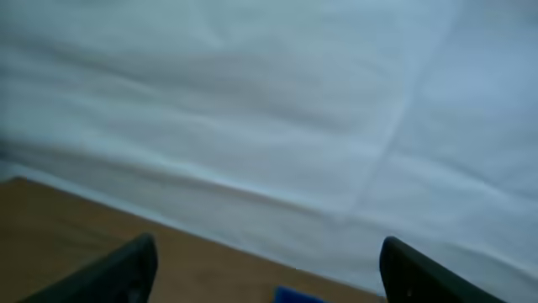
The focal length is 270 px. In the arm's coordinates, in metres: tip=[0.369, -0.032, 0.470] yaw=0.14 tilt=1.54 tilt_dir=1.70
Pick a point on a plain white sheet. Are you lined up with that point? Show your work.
Plain white sheet: at (305, 127)
Going straight down, the gripper lands: below the image
Gap right in the image ~ 0.086 m
Gap up in the image ~ 0.406 m
Image right, in the arm's axes = (cos(yaw), sin(yaw)) = (cos(0.14), sin(0.14)) = (0.990, 0.140)
Image up, in the arm's axes = (-sin(yaw), cos(yaw)) = (-0.140, 0.990)
Move = gap right * image right + gap up * image up = 0.086 * (0.990, 0.140) + 0.406 * (-0.140, 0.990) = (0.028, 0.414) m
Goal = tip + move = (0.369, -0.032) + (0.028, 0.414) = (0.397, 0.382) m
Length of the move = sqrt(0.028**2 + 0.414**2) = 0.415 m
Lined up (within 0.02 m)? 0.415 >= 0.02, so no
